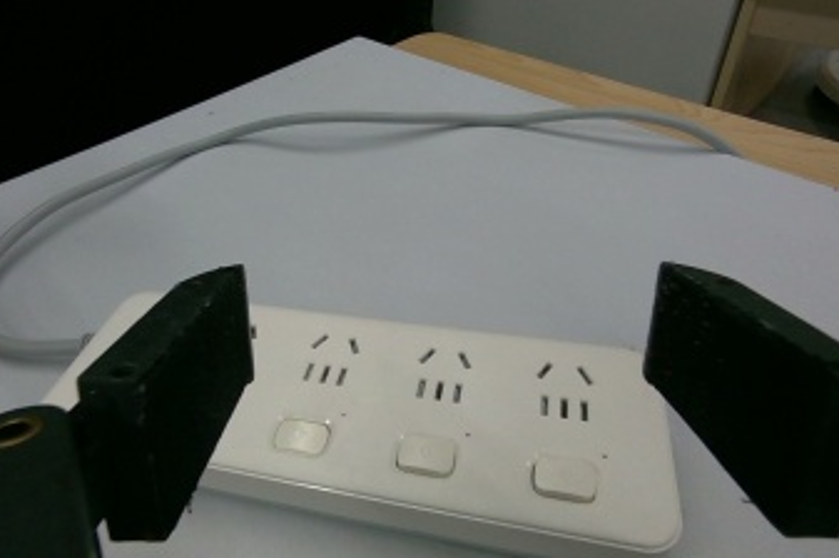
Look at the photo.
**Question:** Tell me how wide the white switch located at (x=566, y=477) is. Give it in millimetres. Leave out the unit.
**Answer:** 11

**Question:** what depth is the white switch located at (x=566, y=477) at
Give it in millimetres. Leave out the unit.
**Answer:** 159

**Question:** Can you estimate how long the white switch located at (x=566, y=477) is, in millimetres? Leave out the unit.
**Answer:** 18

